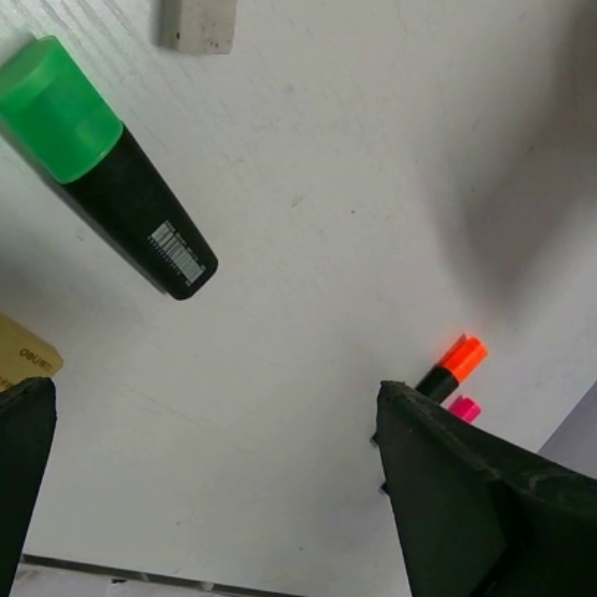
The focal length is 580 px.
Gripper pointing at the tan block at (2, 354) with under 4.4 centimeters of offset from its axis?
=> no
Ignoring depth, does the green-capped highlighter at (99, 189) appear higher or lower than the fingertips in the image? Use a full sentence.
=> In the image, the green-capped highlighter at (99, 189) appears higher than the fingertips.
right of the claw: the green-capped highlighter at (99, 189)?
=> no
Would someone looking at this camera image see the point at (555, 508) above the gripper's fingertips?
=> No.
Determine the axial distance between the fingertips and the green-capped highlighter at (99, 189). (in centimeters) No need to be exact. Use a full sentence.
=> Only counting the approach direction, the green-capped highlighter at (99, 189) is forward of the fingertip plane by 6 centimeters.
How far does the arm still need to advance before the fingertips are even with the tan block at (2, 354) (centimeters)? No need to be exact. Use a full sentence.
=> For the fingertips to be even with the tan block at (2, 354), the arm must advance 3 centimeters.
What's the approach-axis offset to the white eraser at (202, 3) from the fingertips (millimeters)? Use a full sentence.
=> Moving straight along its axis, the tool tip reaches the level of the white eraser at (202, 3) after 103 millimeters.
